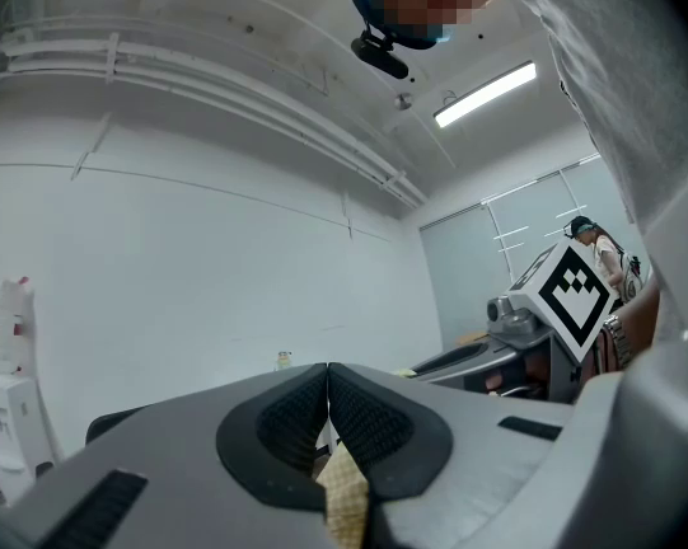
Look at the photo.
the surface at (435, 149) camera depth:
2.68 m
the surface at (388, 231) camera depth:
2.74 m
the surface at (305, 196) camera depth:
1.81 m
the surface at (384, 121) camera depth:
2.30 m
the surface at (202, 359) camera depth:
0.90 m
